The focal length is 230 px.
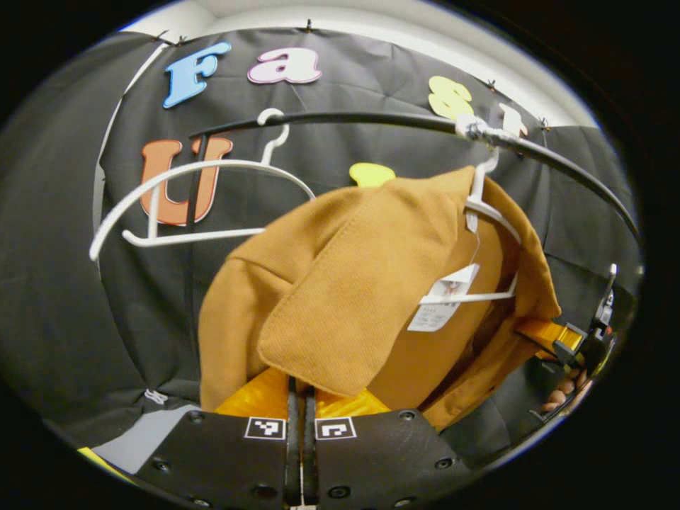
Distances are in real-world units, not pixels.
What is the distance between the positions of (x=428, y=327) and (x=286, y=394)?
140 millimetres

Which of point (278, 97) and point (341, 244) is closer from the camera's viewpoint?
point (341, 244)

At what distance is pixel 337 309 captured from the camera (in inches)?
3.63

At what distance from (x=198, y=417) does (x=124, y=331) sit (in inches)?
38.11

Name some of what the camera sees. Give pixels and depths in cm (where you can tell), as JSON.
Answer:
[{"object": "paper tag", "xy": [431, 316], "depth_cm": 17.4}, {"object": "black rail", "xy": [389, 122], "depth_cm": 16.7}, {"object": "brown garment", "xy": [346, 283], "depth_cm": 9.6}, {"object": "white hanger", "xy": [491, 212]}]

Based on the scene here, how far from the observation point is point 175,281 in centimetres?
54.6

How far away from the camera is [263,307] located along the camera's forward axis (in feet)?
0.383

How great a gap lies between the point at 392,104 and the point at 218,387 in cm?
74.1

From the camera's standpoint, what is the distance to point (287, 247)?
0.118 m

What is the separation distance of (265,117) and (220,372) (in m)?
0.281

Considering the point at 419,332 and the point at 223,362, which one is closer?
the point at 223,362

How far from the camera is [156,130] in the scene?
1.312ft

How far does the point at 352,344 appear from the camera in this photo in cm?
8.9

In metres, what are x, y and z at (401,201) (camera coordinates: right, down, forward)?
(0.033, -0.032, 0.114)

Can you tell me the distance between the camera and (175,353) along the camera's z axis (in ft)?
2.137

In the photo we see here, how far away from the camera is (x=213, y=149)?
1.521ft

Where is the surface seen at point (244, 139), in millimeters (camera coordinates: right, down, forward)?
(-232, -344, 477)

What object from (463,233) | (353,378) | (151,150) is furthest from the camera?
(151,150)
